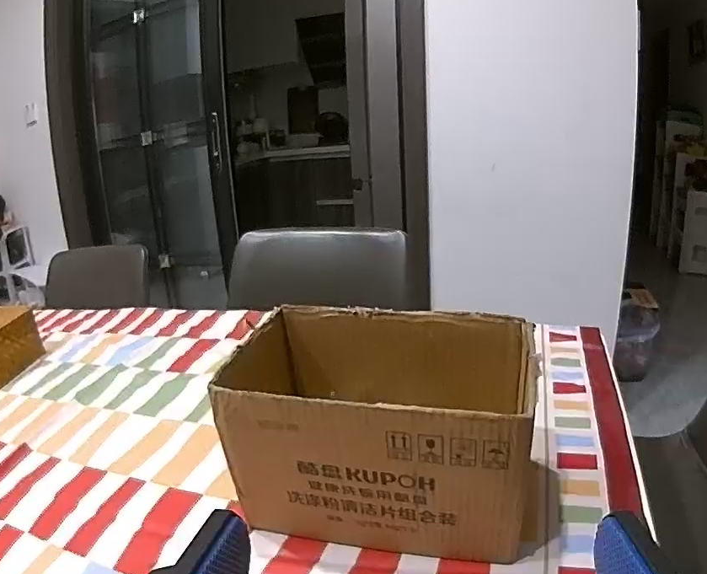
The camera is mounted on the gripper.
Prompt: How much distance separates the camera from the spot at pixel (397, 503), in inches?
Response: 13.6in

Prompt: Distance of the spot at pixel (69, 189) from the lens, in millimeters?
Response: 1979mm

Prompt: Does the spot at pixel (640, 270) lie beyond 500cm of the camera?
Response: No

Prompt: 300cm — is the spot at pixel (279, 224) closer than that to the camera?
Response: No

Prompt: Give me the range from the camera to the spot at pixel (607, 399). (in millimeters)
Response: 547mm

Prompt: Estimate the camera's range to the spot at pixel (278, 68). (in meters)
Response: 3.803m

